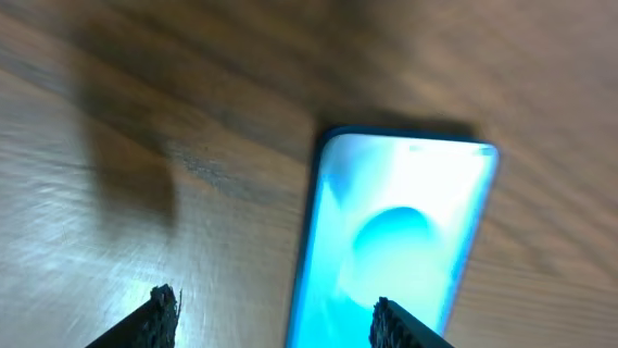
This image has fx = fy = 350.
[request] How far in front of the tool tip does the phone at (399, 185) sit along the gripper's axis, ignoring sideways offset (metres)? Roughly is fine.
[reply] 0.05
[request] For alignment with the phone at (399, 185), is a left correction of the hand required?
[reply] no
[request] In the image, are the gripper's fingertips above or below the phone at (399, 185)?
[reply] below
